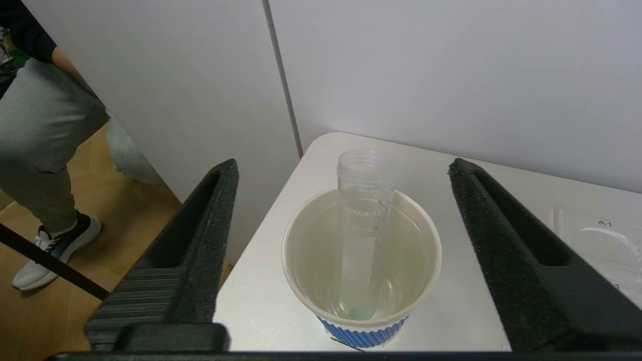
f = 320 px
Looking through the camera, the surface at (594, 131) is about 25.5 centimeters away.
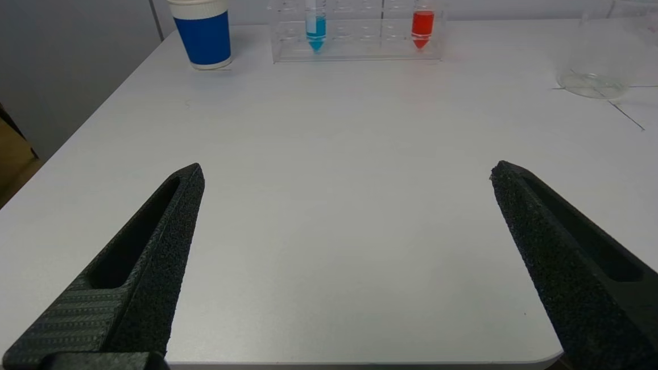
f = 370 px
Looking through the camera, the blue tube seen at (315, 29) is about 52.1 centimeters away.
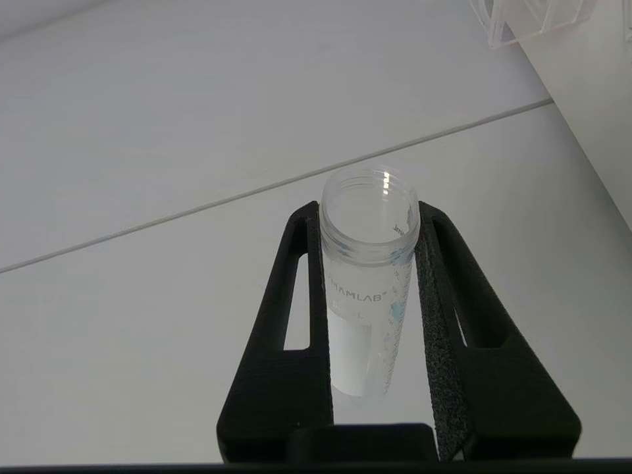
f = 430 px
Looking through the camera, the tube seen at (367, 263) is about 11.8 centimeters away.
